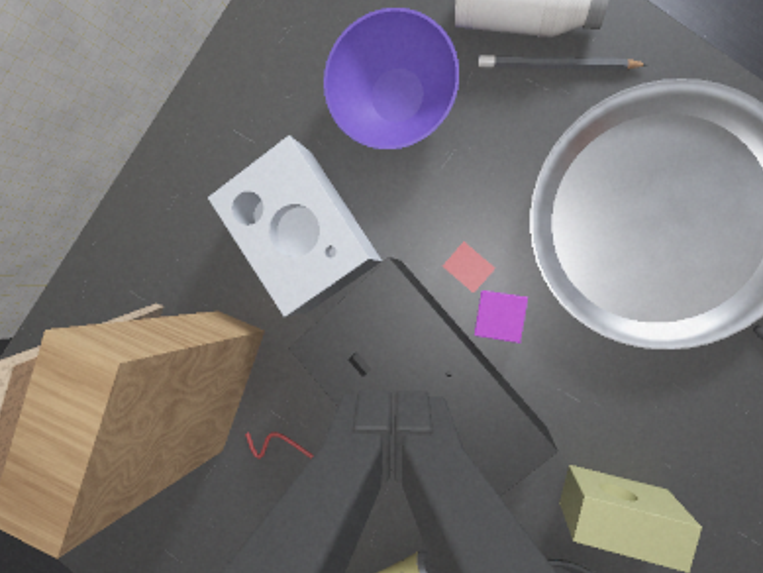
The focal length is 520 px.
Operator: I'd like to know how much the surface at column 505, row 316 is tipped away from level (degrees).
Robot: 0
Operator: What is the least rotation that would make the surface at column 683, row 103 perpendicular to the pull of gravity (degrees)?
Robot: 31
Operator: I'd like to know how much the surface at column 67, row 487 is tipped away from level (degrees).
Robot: 2
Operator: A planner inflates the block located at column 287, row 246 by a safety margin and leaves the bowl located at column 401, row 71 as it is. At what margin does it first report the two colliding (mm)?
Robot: 37
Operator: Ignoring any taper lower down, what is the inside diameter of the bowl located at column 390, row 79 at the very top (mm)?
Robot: 109
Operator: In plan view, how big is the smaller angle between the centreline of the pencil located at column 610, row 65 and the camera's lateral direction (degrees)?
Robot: 5
